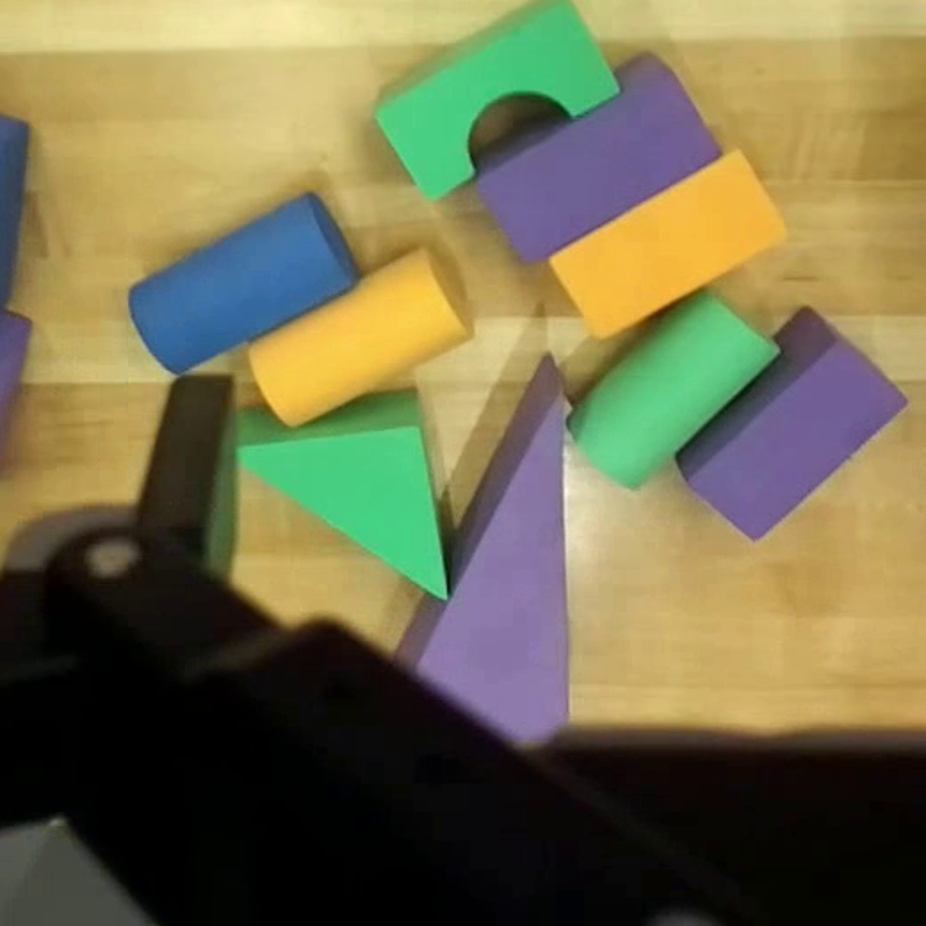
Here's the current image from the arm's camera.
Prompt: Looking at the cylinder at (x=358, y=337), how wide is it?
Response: Approximately 3.5 centimetres

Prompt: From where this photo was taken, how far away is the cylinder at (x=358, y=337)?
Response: Approximately 45.9 centimetres

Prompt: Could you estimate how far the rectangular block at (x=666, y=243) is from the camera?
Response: Approximately 44.6 centimetres

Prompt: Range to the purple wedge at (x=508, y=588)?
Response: Approximately 50.0 centimetres

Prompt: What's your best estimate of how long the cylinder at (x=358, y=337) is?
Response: Approximately 7.9 centimetres

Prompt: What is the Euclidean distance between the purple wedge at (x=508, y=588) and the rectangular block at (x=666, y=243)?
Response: Approximately 14.9 centimetres

